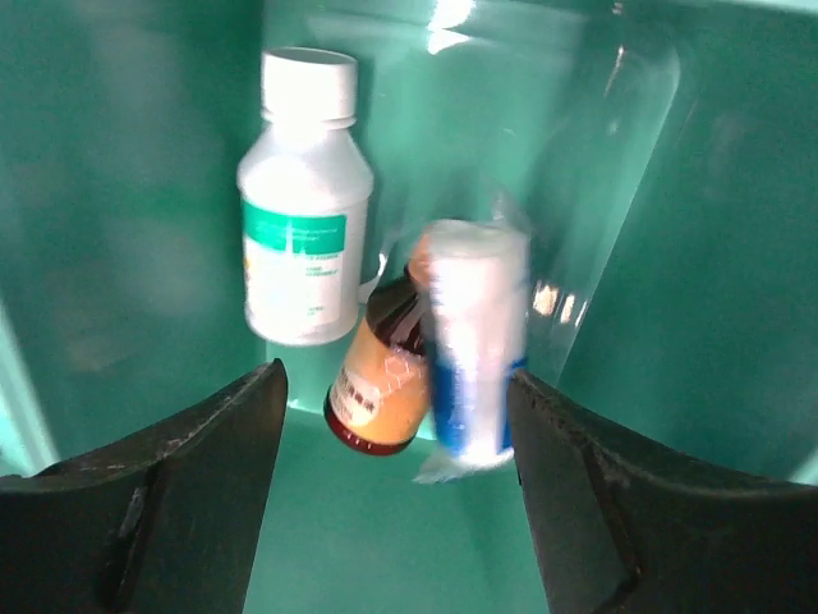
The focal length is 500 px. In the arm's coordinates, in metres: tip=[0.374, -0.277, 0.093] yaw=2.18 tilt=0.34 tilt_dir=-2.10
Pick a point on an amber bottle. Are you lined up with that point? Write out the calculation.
Amber bottle: pixel (377, 384)
Spot straight below the gripper: (409, 313)
Gap right in the picture ≈ -0.010 m
Gap up in the picture ≈ -0.028 m
Picture right, in the arm's axes = (cos(yaw), sin(yaw)) = (cos(2.18), sin(2.18)) = (-0.572, 0.820)
Picture up, in the arm's axes = (-sin(yaw), cos(yaw)) = (-0.820, -0.572)
Move = gap right * picture right + gap up * picture up = -0.010 * (-0.572, 0.820) + (-0.028) * (-0.820, -0.572) = (0.029, 0.008) m
New position = tip + move = (0.374, -0.277) + (0.029, 0.008) = (0.403, -0.269) m
Distance to move = sqrt(0.029^2 + 0.008^2) = 0.030 m
Lined up (within 0.02 m)? 0.030 >= 0.02, so no
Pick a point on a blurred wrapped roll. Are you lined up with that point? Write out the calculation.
Blurred wrapped roll: pixel (474, 346)
Spot straight below the gripper: (409, 313)
Gap right in the picture ≈ 0.023 m
Gap up in the picture ≈ 0.011 m (measured parallel to the ground, though from here the point appears below the landing spot)
Picture right, in the arm's axes = (cos(yaw), sin(yaw)) = (cos(2.18), sin(2.18)) = (-0.572, 0.820)
Picture up, in the arm's axes = (-sin(yaw), cos(yaw)) = (-0.820, -0.572)
Move = gap right * picture right + gap up * picture up = 0.023 * (-0.572, 0.820) + 0.011 * (-0.820, -0.572) = (-0.022, 0.013) m
New position = tip + move = (0.374, -0.277) + (-0.022, 0.013) = (0.352, -0.264) m
Distance to move = sqrt((-0.022)^2 + 0.013^2) = 0.026 m
Lined up (within 0.02 m)? 0.026 >= 0.02, so no
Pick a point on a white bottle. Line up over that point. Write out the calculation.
White bottle: pixel (304, 205)
Spot straight below the gripper: (409, 313)
Gap right in the picture ≈ -0.033 m
Gap up in the picture ≈ 0.039 m
Picture right, in the arm's axes = (cos(yaw), sin(yaw)) = (cos(2.18), sin(2.18)) = (-0.572, 0.820)
Picture up, in the arm's axes = (-sin(yaw), cos(yaw)) = (-0.820, -0.572)
Move = gap right * picture right + gap up * picture up = -0.033 * (-0.572, 0.820) + 0.039 * (-0.820, -0.572) = (-0.013, -0.049) m
New position = tip + move = (0.374, -0.277) + (-0.013, -0.049) = (0.361, -0.326) m
Distance to move = sqrt((-0.013)^2 + (-0.049)^2) = 0.051 m
Lined up before the move (within 0.02 m)? 0.051 >= 0.02, so no
